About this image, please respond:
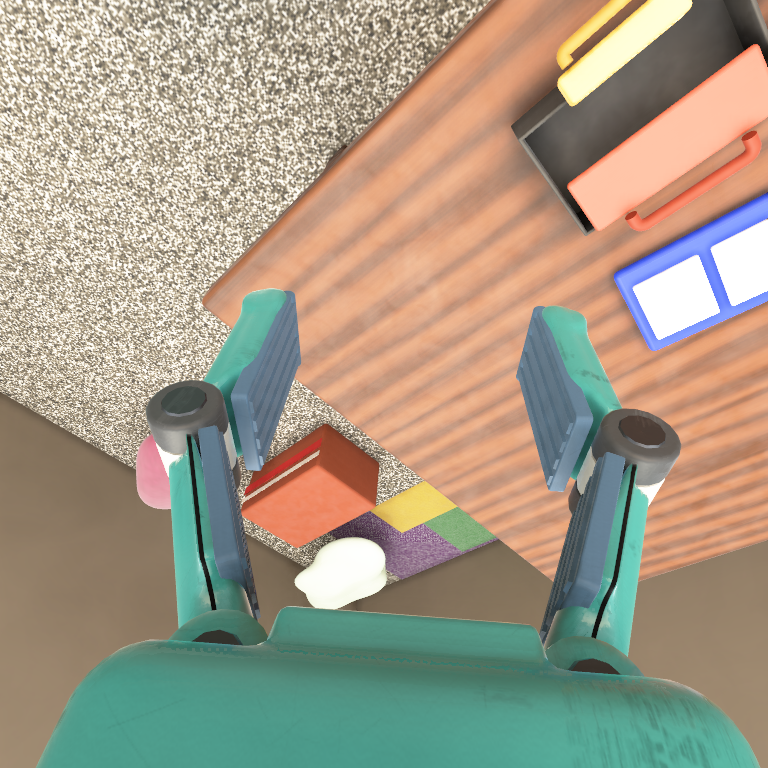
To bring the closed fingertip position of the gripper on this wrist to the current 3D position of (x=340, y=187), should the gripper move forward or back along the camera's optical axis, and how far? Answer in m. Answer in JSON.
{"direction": "forward", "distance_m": 0.441}

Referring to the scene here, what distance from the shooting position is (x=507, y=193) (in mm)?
570

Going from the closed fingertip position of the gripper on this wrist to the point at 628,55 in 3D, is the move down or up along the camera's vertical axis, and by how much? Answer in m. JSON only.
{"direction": "up", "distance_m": 0.250}

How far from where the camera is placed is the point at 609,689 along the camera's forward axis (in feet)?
0.171

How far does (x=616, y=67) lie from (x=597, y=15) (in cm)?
4.1

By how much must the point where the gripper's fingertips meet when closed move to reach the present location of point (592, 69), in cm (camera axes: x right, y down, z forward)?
(16.1, -24.5, 27.0)

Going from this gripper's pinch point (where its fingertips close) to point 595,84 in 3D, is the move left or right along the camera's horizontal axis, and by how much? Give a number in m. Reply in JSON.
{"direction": "right", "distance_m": 0.165}

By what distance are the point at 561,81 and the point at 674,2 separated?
0.288 ft

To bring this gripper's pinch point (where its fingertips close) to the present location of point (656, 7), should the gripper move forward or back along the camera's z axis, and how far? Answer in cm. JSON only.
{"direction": "forward", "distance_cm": 24.4}

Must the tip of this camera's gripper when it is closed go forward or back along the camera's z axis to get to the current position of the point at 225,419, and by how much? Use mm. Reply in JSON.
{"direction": "back", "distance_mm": 33}

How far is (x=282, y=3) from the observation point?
1090 mm

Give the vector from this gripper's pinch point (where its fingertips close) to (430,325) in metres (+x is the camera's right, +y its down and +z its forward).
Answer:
(0.056, -0.072, 0.553)

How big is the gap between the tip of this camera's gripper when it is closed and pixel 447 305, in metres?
0.545

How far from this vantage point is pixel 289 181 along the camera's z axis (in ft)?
4.370

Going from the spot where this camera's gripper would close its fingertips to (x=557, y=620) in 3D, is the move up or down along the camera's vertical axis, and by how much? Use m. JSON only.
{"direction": "down", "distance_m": 0.045}

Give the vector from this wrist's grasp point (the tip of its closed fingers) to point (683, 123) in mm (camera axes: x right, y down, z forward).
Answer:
(264, -228, 320)

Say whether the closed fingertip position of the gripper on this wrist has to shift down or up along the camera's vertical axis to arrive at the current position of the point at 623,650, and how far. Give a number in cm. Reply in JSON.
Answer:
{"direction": "down", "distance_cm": 4.7}

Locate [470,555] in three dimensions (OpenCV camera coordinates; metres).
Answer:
(0.405, 0.803, 2.364)

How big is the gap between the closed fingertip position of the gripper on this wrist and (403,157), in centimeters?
48.0
